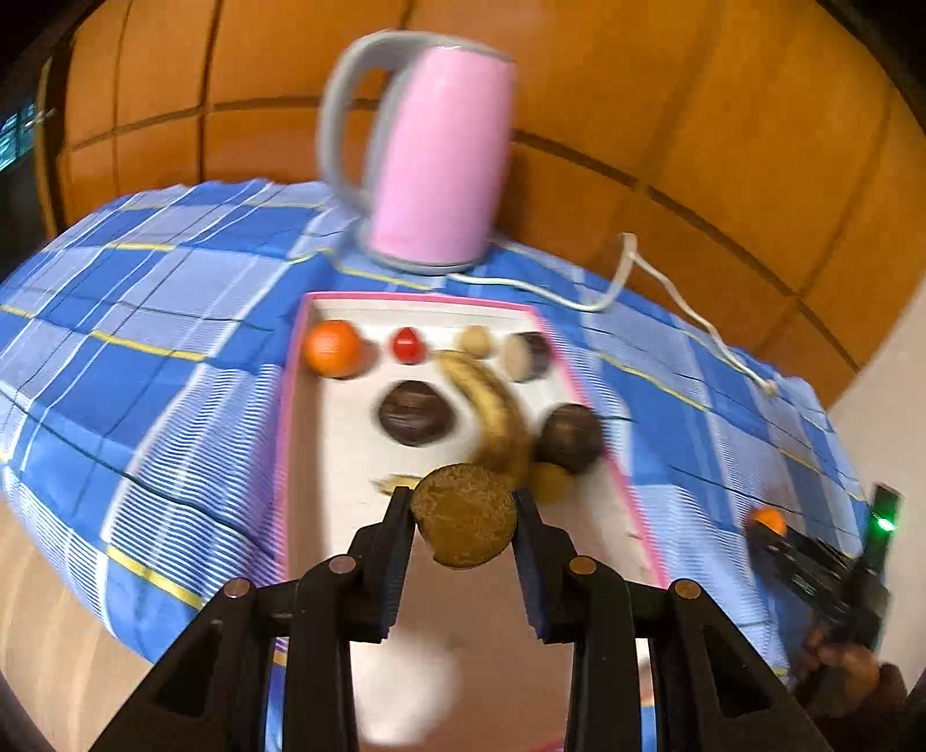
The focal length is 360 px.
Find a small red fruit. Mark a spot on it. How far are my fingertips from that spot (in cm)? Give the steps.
Where the fingertips would meet: at (459, 495), depth ≈ 13.1 cm
Small red fruit: at (410, 348), depth ≈ 24.3 cm
Ahead = object depth - fingertip depth = 24.3 - 13.1 = 11.2 cm
Right of the fingertips ≈ -3.4 cm
Down from the fingertips ≈ -7.2 cm
Straight-line distance = sqrt(ahead^2 + right^2 + down^2) = sqrt(11.2^2 + (-3.4)^2 + (-7.2)^2) = 13.7 cm
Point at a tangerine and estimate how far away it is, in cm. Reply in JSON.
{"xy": [333, 346], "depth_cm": 20.9}
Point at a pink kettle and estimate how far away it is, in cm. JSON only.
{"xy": [426, 202], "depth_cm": 28.9}
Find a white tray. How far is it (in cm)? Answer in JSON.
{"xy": [461, 674], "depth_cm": 13.2}
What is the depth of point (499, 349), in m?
0.289
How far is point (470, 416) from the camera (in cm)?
23.8
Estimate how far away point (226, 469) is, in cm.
16.6
